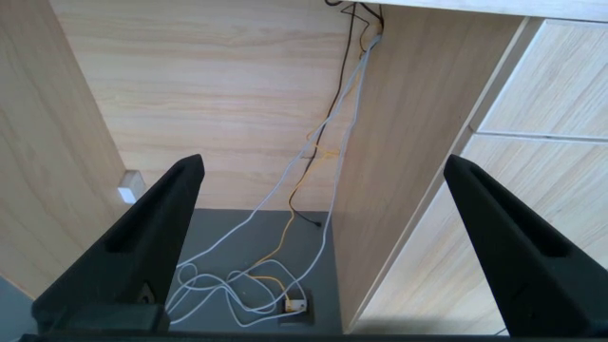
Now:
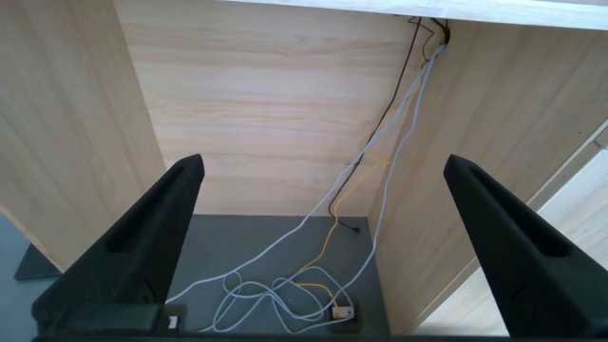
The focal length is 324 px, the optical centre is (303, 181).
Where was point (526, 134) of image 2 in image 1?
[428, 121]
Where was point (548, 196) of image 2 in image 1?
[440, 182]
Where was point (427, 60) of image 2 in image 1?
[364, 51]
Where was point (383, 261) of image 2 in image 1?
[339, 255]
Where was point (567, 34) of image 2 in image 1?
[454, 20]
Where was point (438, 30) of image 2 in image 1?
[374, 21]
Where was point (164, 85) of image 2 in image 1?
[109, 76]
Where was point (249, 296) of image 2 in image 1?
[202, 289]
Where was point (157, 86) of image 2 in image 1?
[102, 78]
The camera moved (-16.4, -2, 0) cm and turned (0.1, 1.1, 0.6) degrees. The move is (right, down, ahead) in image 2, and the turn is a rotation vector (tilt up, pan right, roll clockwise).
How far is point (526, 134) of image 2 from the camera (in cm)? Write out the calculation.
Match in image 1: (428, 121)
Lens distortion: small
With the camera's turn undone = (428, 121) rotated by (-0.1, -1.1, -0.6) degrees = (420, 121)
Shift in x = 420 - 526 = -106 px
Pixels from centre = 420 - 303 = 117 px
Depth = (focal length * move right - pixels from centre * move ahead) / shift = (324 * (-16.4) - 117 * 0) / (-106) = (-5313.6 - 0) / (-106) = -5313.6 / (-106) = 50.1 cm
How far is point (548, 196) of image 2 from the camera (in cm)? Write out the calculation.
Match in image 1: (440, 182)
Lens distortion: small
With the camera's turn undone = (440, 182) rotated by (-0.1, -1.1, -0.6) degrees = (433, 181)
Shift in x = 433 - 548 = -115 px
Pixels from centre = 433 - 303 = 130 px
Depth = (focal length * move right - pixels from centre * move ahead) / shift = (324 * (-16.4) - 130 * 0) / (-115) = (-5313.6 - 0) / (-115) = -5313.6 / (-115) = 46.2 cm
